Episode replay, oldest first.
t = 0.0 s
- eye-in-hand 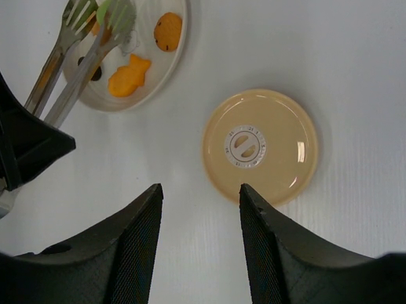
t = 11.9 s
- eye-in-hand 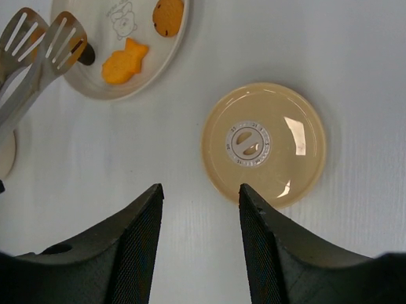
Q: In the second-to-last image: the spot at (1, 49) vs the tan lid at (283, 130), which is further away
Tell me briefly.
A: the spot at (1, 49)
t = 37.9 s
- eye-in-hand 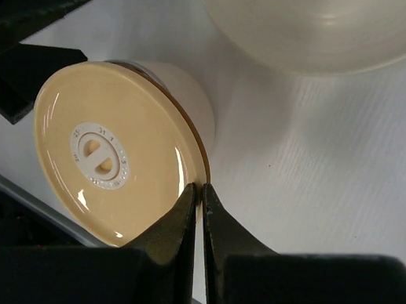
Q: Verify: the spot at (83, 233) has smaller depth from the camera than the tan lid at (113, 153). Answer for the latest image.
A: nope
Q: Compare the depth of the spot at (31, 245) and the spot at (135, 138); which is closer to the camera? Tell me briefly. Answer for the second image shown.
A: Pretty sure it's the spot at (135, 138).
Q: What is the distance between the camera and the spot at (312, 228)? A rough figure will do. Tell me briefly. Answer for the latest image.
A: About 25 cm from the camera.
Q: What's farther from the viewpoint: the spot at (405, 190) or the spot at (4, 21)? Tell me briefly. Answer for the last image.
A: The spot at (405, 190) is further.
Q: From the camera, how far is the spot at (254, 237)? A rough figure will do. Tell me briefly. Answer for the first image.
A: I'd estimate 10 cm.
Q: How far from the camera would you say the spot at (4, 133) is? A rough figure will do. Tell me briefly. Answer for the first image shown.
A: It's roughly 23 cm from the lens.
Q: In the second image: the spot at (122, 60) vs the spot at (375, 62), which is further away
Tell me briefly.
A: It would be the spot at (122, 60).
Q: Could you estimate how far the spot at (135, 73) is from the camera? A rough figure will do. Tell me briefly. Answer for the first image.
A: It's about 36 cm away.
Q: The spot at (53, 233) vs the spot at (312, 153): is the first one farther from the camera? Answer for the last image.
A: yep
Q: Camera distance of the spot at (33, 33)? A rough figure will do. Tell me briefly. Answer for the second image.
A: I'd estimate 29 cm.
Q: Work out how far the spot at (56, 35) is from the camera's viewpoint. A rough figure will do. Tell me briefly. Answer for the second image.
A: That's 30 cm.
